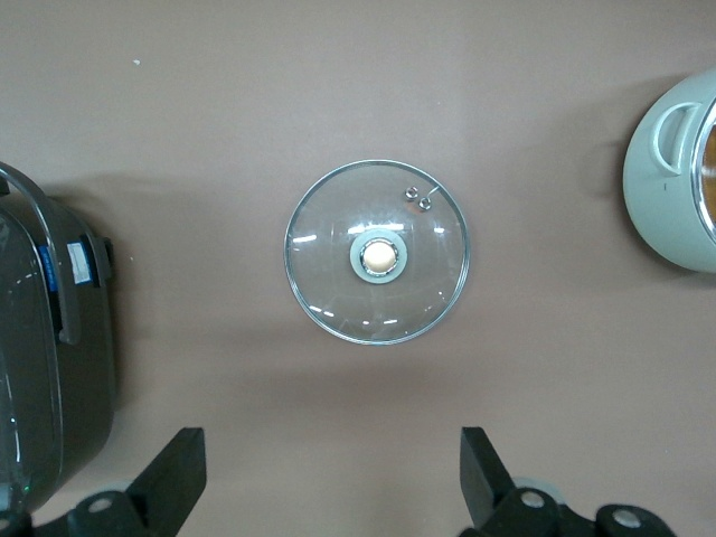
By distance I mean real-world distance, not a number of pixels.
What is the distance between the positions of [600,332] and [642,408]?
0.414 feet

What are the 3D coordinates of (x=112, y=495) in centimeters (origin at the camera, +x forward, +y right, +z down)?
(10.7, -6.2, 5.5)

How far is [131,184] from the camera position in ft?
1.804

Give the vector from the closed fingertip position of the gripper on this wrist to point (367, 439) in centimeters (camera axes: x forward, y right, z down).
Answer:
(42.8, 1.9, 16.5)

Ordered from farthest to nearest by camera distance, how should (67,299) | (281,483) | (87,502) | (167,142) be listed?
(281,483)
(167,142)
(67,299)
(87,502)

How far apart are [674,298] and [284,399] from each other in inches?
21.26

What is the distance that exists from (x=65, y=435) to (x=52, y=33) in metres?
0.476

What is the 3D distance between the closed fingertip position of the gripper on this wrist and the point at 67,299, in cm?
38.9

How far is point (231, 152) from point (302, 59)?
0.146 meters

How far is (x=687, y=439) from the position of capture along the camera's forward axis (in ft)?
1.957

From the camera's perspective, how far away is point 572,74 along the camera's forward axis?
1.770 feet

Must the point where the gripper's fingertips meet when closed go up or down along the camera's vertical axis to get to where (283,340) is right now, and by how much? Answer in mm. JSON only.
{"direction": "down", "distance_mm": 27}

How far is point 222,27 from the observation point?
0.530 metres

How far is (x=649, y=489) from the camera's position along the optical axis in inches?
23.78

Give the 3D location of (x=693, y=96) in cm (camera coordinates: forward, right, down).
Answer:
(44.7, 34.4, -18.3)

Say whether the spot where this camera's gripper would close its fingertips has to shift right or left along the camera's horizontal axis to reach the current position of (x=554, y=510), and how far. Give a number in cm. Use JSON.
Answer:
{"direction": "right", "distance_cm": 5.5}

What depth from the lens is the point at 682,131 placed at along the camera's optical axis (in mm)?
435

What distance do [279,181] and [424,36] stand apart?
0.255 metres

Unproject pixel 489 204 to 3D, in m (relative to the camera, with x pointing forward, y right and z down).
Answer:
(0.558, 0.165, -0.089)

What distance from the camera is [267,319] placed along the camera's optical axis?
573 millimetres

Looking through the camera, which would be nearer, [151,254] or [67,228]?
[67,228]

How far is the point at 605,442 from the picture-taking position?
596mm

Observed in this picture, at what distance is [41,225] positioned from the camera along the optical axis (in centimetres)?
42.5

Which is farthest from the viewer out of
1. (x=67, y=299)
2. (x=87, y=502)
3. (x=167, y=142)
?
(x=167, y=142)

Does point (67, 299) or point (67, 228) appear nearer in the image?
point (67, 299)

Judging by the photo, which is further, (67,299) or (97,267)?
(97,267)

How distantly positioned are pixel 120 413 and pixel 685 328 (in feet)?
2.539
